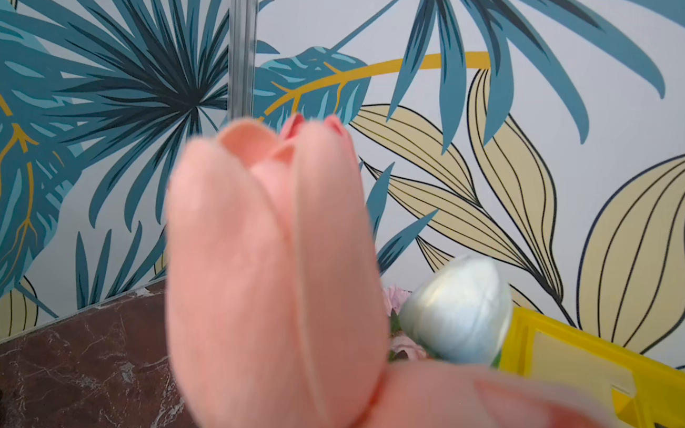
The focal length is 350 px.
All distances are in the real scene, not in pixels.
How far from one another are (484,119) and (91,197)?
0.54 metres

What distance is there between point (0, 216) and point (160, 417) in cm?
32.8

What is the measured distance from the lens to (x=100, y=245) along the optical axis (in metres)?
0.52

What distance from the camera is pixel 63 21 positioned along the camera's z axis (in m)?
0.40

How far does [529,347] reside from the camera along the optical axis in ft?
1.07

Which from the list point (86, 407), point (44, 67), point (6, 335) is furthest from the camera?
point (6, 335)

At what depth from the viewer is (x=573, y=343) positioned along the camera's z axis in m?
0.34

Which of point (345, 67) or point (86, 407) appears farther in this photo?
point (345, 67)

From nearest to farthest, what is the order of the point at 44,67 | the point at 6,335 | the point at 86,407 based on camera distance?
the point at 86,407, the point at 44,67, the point at 6,335

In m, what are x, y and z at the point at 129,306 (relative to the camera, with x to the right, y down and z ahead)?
(-0.331, 0.133, 0.495)

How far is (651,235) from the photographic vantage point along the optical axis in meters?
0.38

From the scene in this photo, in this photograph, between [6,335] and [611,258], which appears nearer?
[611,258]

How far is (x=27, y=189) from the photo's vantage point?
41.5 centimetres

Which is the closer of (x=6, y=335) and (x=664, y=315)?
(x=664, y=315)

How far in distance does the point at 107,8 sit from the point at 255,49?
0.23m

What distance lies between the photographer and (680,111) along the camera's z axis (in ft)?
1.15

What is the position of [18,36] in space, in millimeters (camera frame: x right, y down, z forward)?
(-378, -194, 365)

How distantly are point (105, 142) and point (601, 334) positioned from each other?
65.5cm

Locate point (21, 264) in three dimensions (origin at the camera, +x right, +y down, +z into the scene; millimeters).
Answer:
(-461, 67, 436)

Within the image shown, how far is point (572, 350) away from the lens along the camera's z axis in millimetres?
334

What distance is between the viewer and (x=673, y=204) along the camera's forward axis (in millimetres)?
365

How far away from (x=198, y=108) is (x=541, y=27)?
0.48 m

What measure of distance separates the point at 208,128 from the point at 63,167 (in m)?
0.24
